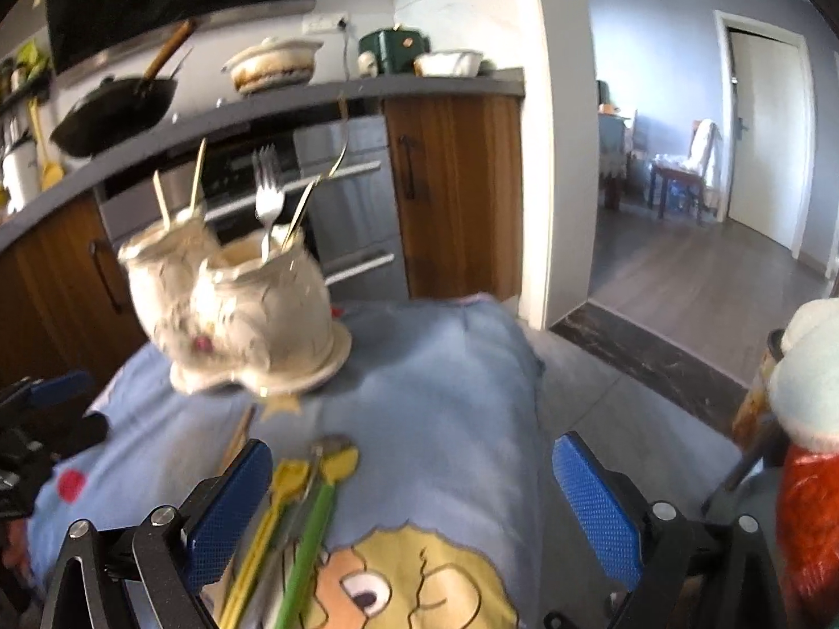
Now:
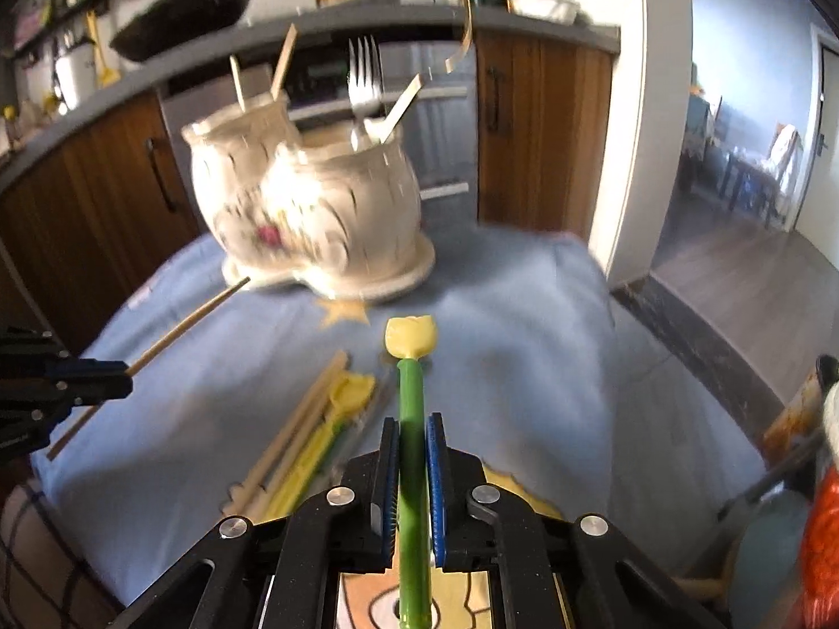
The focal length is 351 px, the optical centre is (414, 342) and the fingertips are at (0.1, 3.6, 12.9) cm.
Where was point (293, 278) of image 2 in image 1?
[230, 379]
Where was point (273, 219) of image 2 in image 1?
[204, 330]
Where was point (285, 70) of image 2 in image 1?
[198, 184]
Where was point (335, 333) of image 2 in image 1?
[273, 425]
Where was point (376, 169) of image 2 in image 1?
[284, 276]
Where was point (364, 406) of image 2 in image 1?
[303, 487]
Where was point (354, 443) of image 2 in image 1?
[300, 520]
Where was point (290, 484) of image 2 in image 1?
[248, 563]
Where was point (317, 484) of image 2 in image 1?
[270, 559]
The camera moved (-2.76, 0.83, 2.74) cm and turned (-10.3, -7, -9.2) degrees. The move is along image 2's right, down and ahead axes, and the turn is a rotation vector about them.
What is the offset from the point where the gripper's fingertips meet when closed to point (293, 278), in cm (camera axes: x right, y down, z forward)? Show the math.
Match in image 1: (230, 379)
Lens distortion: too large to triangulate
Depth ~ 25.6 cm
Right of the camera ~ -9.3 cm
Down from the camera ~ -4.9 cm
Offset = (right, down, depth) - fingertips = (-9.3, -4.9, 25.6) - (0.1, 3.6, 12.9) = (-9.4, -8.5, 12.7) cm
Between the fingers? no
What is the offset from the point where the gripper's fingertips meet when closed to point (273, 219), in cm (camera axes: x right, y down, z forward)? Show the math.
Match in image 1: (204, 330)
Lens distortion: too large to triangulate
Depth ~ 21.1 cm
Right of the camera ~ -9.4 cm
Down from the camera ~ -8.2 cm
Offset = (right, down, depth) - fingertips = (-9.4, -8.2, 21.1) - (0.1, 3.6, 12.9) = (-9.5, -11.8, 8.2) cm
Between the fingers? no
